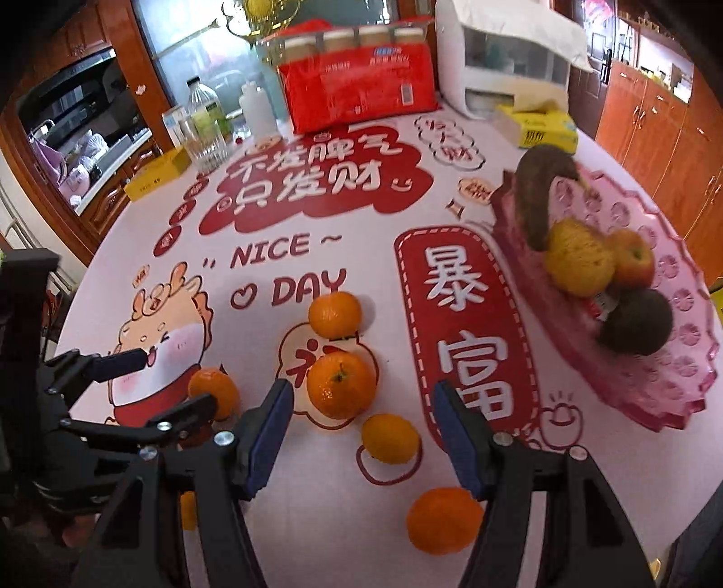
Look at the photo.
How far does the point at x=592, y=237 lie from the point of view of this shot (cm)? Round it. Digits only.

15

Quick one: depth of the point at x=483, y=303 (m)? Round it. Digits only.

0.22

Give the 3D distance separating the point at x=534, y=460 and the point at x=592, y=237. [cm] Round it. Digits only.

19

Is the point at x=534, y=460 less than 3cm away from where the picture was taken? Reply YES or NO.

NO

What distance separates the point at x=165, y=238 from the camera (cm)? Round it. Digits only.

34

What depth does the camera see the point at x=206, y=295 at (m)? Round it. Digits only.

0.26

